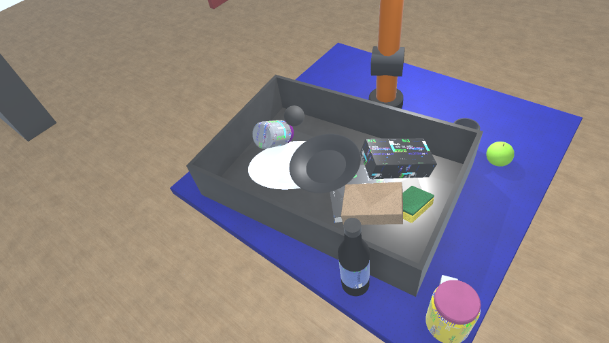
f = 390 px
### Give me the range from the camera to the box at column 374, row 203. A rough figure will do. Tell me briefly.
Around 0.84 meters.

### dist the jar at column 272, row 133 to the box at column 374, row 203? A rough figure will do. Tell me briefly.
That's roughly 0.34 meters.

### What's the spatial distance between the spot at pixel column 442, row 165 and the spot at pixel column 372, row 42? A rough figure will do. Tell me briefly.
I get 1.86 meters.

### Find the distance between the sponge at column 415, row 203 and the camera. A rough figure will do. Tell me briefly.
Its depth is about 0.86 meters.

